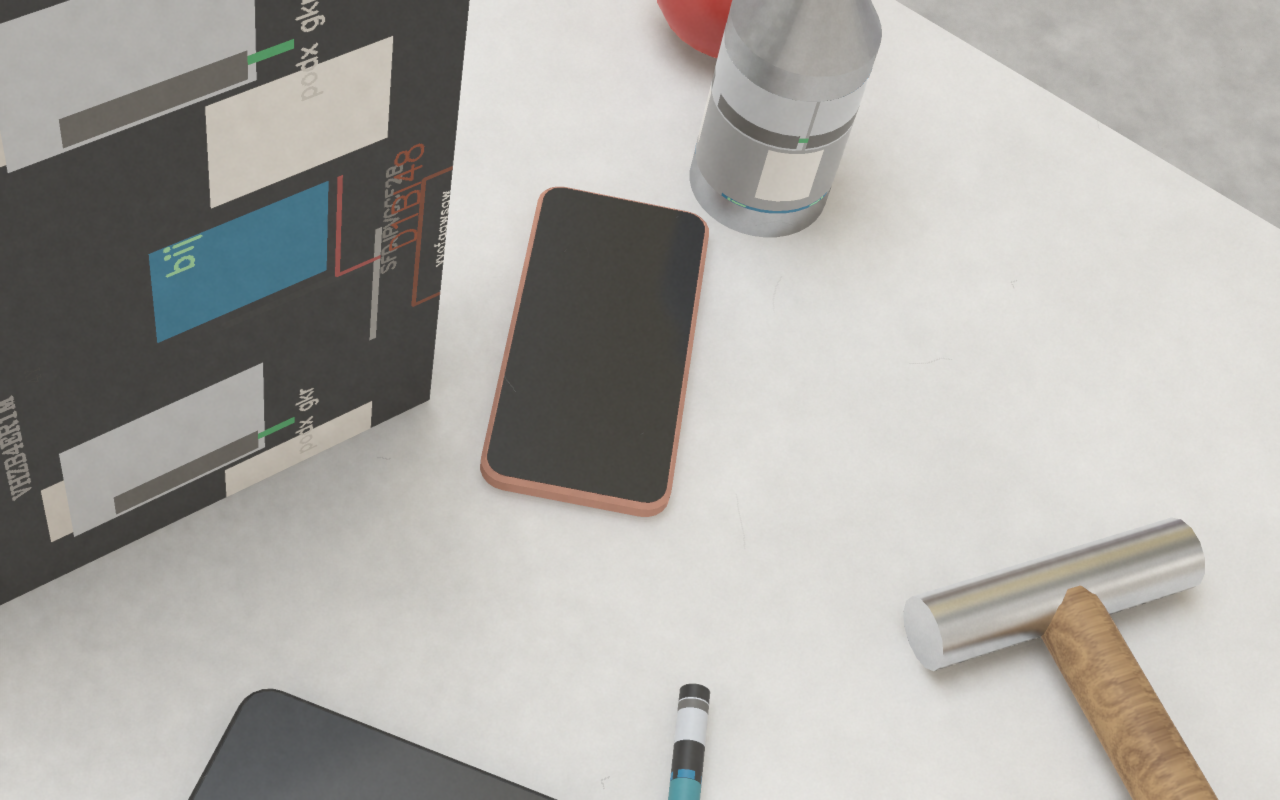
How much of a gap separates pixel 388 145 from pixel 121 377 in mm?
108

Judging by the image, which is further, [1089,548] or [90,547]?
[1089,548]

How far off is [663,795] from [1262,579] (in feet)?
0.82

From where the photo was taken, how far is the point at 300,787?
601 mm

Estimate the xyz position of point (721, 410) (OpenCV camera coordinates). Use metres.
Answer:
(0.031, 0.004, 0.721)

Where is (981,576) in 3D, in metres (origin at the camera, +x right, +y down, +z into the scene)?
(0.121, 0.062, 0.670)

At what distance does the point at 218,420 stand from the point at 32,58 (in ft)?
0.63

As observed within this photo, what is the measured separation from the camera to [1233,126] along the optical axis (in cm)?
224.5

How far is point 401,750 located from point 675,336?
0.20 metres

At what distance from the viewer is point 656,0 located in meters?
0.85

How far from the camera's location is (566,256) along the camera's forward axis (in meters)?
0.74

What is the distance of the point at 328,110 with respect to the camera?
1.773ft

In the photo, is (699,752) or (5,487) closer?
(5,487)

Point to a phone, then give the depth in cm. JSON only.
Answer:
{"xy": [598, 354], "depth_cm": 71.7}

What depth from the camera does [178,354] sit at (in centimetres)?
58.5

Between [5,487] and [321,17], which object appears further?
[5,487]

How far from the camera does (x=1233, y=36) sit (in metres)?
2.34

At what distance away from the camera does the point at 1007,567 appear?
26.58 inches
